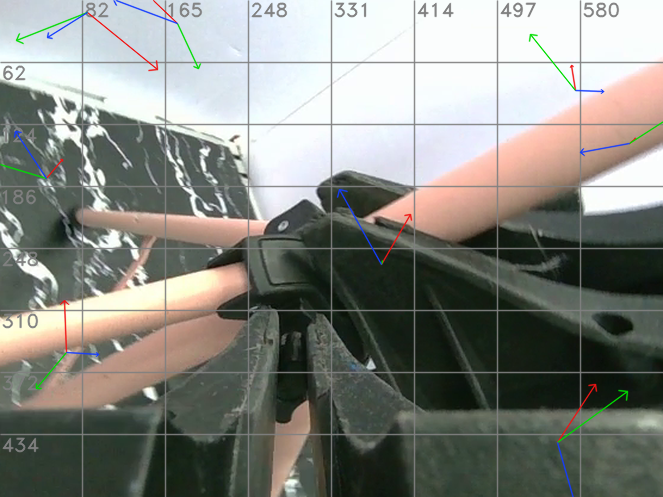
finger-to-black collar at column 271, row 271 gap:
1.9 cm
